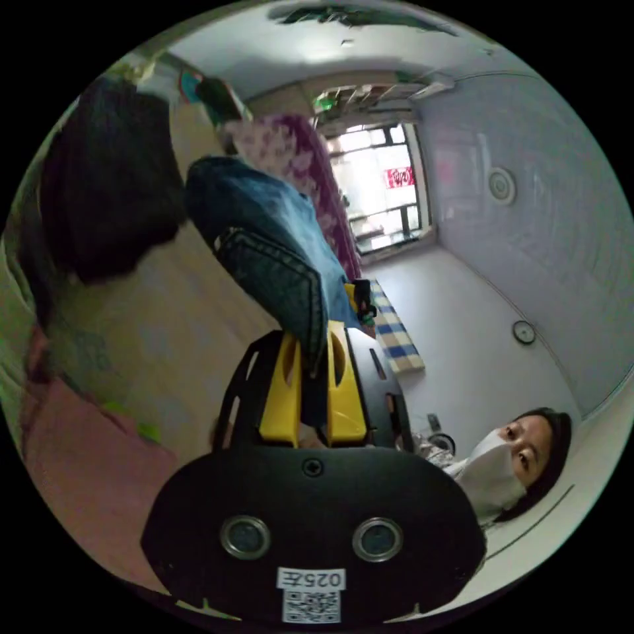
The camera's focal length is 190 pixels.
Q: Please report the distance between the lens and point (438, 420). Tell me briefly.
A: The camera is separated from point (438, 420) by 5.5 ft.
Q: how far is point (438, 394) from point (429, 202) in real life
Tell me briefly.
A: In the real scene, point (429, 202) and point (438, 394) are separated by 12.4 ft, point to point.
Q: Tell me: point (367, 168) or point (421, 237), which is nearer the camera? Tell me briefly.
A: Of point (367, 168) and point (421, 237), the camera is closer to point (367, 168).
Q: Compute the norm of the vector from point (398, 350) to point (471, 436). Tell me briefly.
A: As the crow flies, point (398, 350) to point (471, 436) is 4.6 ft.
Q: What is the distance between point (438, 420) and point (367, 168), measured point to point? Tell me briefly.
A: In the real scene, point (438, 420) and point (367, 168) are separated by 13.8 ft, point to point.
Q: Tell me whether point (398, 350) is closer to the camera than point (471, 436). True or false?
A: false
